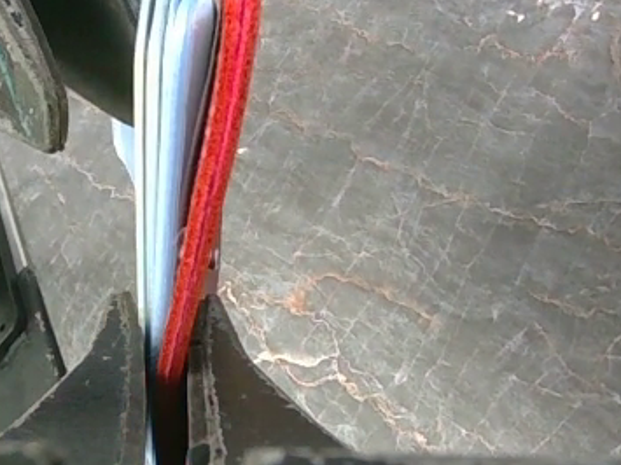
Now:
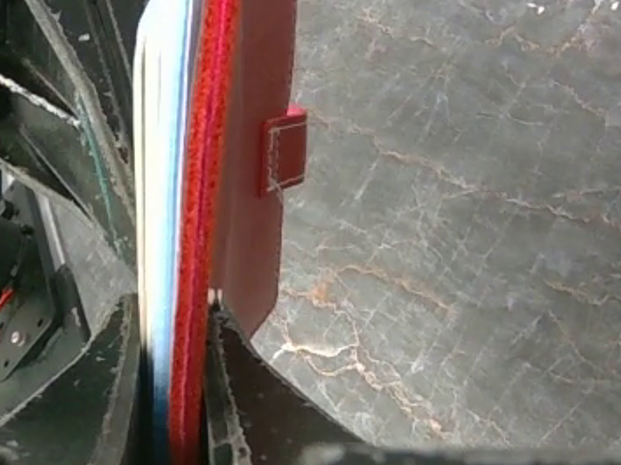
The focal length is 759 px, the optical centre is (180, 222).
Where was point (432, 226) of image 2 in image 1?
[413, 234]
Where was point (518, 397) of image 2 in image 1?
[505, 411]
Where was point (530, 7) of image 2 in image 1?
[510, 15]
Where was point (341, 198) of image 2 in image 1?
[319, 204]
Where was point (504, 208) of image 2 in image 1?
[487, 218]
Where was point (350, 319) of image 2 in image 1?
[330, 328]
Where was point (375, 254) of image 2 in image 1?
[354, 262]
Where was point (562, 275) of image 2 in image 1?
[547, 287]
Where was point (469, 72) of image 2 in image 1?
[448, 79]
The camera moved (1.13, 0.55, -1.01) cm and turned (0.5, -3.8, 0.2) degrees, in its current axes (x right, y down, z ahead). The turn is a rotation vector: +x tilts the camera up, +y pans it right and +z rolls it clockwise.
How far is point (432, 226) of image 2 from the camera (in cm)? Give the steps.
Match in image 1: (413, 234)
Lens distortion: small
Without the rotation = (413, 234) rotated by (-0.5, 3.8, -0.2) degrees = (469, 240)
Disparity in x = 469 − 432 = 37 px
Pixels from centre = 469 − 180 = 289 px
Depth = (focal length × move right − pixels from centre × move ahead) ÷ disparity = (759 × 1.13 − 289 × (-1.01)) ÷ 37 = (857.67 − (-291.89)) ÷ 37 = 1149.56 ÷ 37 = 31.1 cm
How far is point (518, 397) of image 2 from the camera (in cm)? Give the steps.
Match in image 1: (505, 411)
Lens distortion: small
Without the rotation = (505, 411) rotated by (-0.5, 3.8, -0.2) degrees = (568, 423)
Disparity in x = 568 − 518 = 50 px
Pixels from centre = 568 − 180 = 388 px
Depth = (focal length × move right − pixels from centre × move ahead) ÷ disparity = (759 × 1.13 − 388 × (-1.01)) ÷ 50 = (857.67 − (-391.88)) ÷ 50 = 1249.55 ÷ 50 = 25.0 cm
